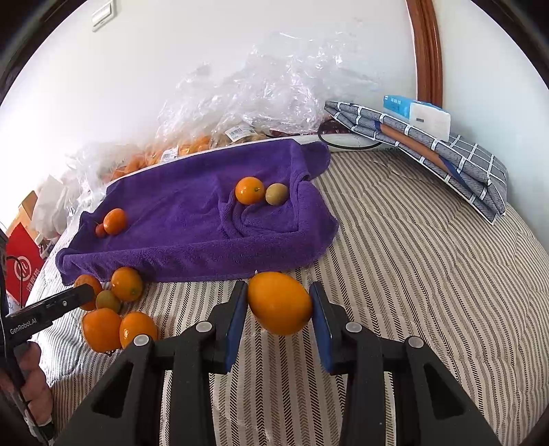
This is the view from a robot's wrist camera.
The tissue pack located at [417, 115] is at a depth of 250mm.
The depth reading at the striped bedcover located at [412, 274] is 142mm.
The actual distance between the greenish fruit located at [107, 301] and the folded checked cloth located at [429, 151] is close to 394mm.
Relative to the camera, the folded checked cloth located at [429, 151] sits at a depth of 204mm.
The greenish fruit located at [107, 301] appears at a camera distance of 141mm.
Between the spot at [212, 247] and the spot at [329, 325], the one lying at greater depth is the spot at [212, 247].
